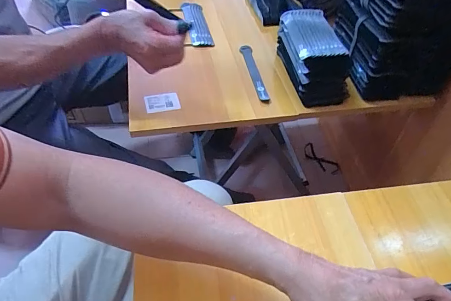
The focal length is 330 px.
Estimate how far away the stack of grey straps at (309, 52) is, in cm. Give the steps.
Endpoints: (292, 10), (338, 105)
Actual span ≈ 20.6 cm
Apparent span = √((338 − 292)² + (105 − 10)²) = 106 px
Depth = focal length × actual span ÷ apparent span = 330 × 20.6 ÷ 106 = 64.1 cm
